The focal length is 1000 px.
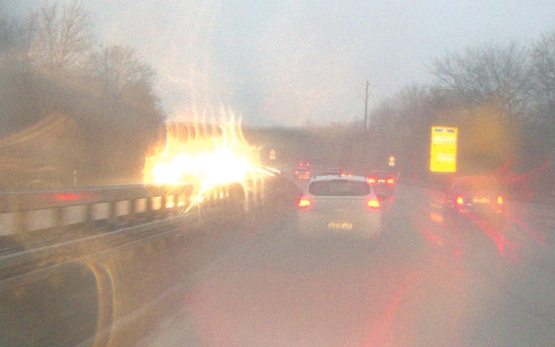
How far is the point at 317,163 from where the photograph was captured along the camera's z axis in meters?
18.6

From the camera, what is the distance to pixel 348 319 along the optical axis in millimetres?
18493

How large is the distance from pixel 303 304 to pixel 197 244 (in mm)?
2747

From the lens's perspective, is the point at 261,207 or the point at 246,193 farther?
the point at 246,193

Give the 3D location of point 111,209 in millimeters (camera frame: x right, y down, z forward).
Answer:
(-2354, 484, 14705)

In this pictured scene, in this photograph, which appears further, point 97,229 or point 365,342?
point 365,342

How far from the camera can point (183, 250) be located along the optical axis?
19.0 m

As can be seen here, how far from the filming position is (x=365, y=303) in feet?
60.7

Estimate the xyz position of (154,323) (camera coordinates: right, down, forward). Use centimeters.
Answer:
(-123, 144, 1027)

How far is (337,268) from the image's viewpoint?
1859 cm

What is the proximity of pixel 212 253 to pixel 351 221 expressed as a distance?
2.62 meters

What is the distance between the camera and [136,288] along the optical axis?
12.6 m

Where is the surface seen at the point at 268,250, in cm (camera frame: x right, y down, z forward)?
(-15, 133, 1842)

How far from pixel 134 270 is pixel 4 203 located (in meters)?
5.46

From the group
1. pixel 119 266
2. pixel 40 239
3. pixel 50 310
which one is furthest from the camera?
pixel 119 266

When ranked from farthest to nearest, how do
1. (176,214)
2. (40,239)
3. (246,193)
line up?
1. (246,193)
2. (176,214)
3. (40,239)

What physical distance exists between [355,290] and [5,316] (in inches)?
376

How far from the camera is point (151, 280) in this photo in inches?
525

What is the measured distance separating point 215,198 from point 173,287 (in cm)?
1231

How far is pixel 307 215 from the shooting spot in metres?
18.7

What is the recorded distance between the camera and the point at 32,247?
35.6ft

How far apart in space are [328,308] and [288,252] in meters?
1.22

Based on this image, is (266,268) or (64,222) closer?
(64,222)
